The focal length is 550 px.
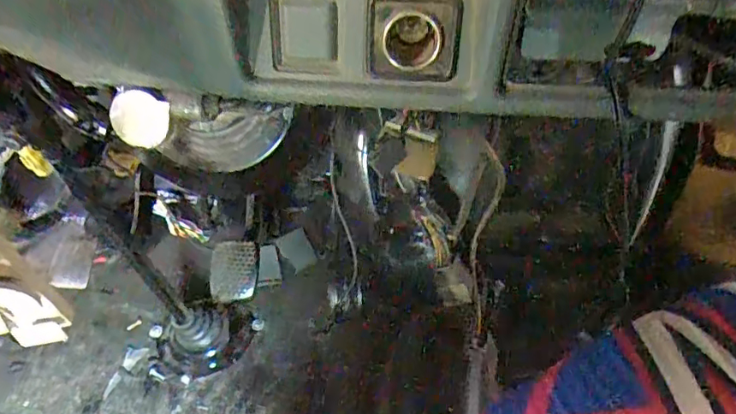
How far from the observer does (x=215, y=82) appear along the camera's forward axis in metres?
0.26

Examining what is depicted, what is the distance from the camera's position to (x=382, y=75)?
0.25m

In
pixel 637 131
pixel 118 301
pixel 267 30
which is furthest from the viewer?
pixel 118 301

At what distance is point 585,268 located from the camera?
54.8 cm

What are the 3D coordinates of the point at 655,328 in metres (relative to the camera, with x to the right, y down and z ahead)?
(0.130, 0.055, 0.249)

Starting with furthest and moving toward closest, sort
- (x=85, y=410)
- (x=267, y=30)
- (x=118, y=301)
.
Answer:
(x=118, y=301) > (x=85, y=410) > (x=267, y=30)

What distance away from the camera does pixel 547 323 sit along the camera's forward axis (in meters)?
0.56

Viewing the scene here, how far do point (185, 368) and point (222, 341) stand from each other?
2.03 inches

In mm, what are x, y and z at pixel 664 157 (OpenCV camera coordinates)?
(260, -43, 482)

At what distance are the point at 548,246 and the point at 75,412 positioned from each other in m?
0.55

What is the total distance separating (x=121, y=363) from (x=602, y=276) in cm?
55.7

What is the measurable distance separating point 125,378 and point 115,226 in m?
0.18

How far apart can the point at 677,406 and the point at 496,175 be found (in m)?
0.29

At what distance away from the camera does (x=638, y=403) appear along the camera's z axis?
233mm

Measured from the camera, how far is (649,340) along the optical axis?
9.73 inches

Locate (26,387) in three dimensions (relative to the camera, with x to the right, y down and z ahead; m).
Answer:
(-0.398, 0.211, 0.642)

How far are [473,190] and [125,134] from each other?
0.33m

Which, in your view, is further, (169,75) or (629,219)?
(629,219)

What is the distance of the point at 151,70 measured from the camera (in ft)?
0.83

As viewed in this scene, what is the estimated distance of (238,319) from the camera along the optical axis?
0.69 metres

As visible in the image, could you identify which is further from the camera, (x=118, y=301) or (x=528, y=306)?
(x=118, y=301)

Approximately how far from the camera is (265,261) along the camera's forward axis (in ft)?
2.57

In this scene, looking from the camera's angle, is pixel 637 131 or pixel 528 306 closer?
pixel 637 131
